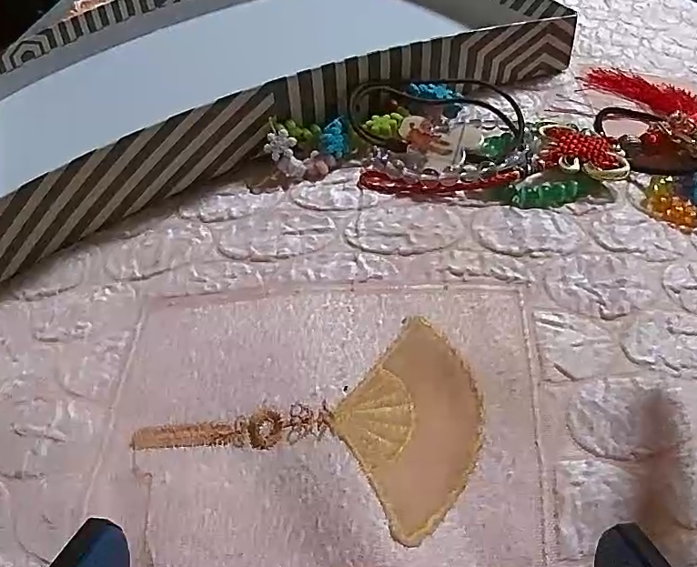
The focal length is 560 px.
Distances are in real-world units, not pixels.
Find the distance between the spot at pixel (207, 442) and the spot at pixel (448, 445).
0.068 m.

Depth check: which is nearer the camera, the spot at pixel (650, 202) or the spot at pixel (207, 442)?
The spot at pixel (207, 442).

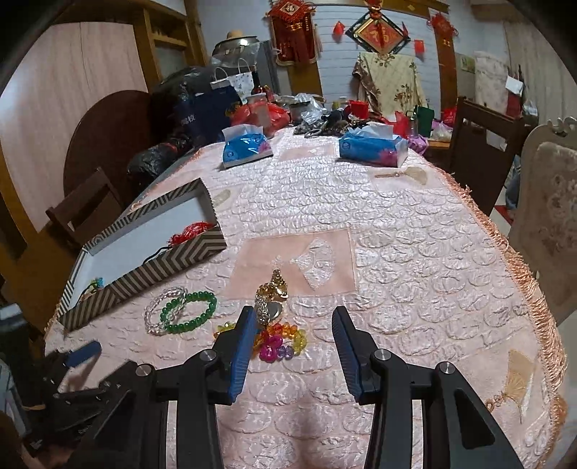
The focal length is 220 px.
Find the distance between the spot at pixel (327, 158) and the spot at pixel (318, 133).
0.260 m.

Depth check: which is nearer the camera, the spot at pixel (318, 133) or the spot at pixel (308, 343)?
The spot at pixel (308, 343).

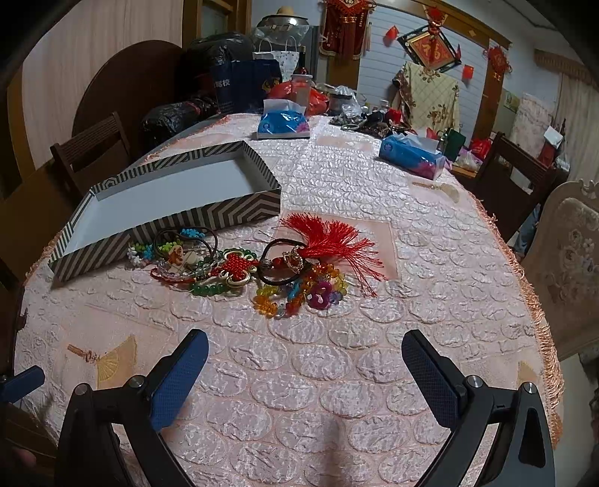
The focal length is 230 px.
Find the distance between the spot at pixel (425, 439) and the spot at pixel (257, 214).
0.275 m.

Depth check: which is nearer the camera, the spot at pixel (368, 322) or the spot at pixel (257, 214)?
The spot at pixel (368, 322).

